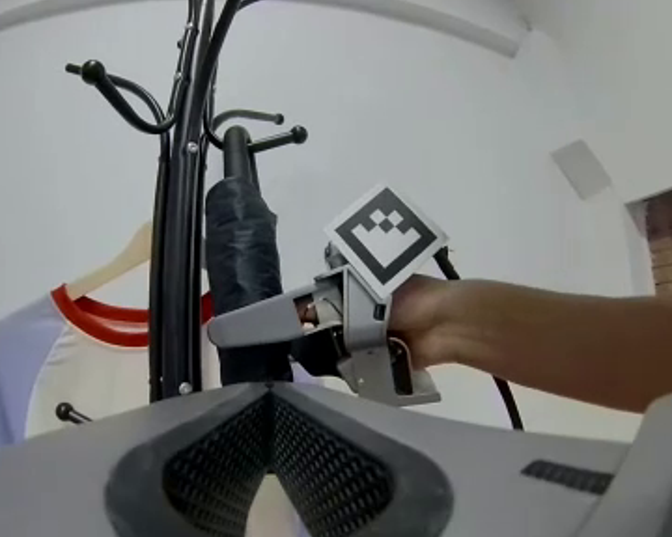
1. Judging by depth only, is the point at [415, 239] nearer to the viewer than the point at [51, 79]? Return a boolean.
true
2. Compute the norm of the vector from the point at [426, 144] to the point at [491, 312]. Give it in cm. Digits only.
70.5
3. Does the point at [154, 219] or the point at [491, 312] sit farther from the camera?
point at [154, 219]
